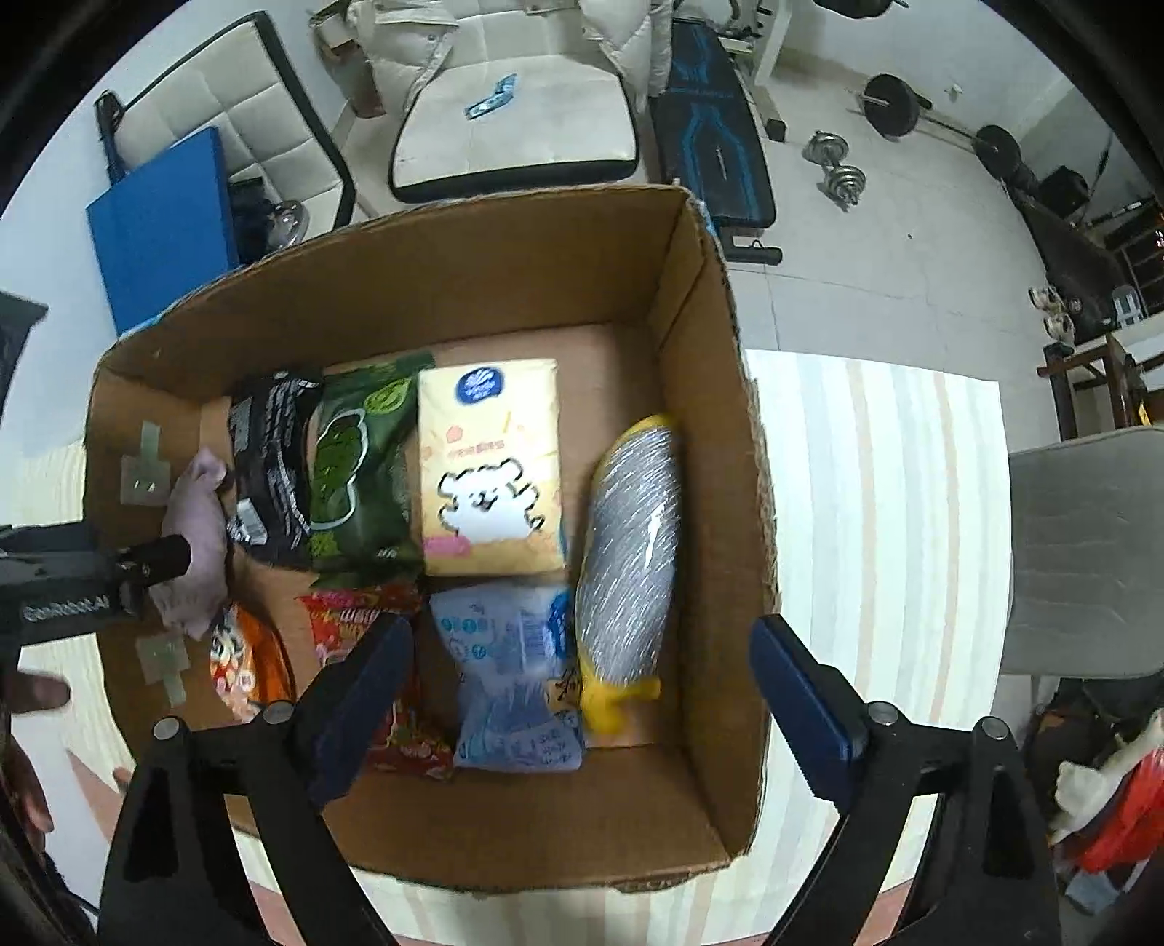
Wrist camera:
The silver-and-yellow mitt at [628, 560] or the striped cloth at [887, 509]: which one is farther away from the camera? the striped cloth
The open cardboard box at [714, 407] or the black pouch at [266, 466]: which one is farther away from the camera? the black pouch
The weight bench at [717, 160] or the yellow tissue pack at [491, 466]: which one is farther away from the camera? the weight bench
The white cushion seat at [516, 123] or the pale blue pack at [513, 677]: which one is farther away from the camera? the white cushion seat
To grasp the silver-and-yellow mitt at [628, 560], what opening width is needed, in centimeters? 3.9 centimeters
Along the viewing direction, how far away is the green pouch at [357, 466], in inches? 6.8 inches
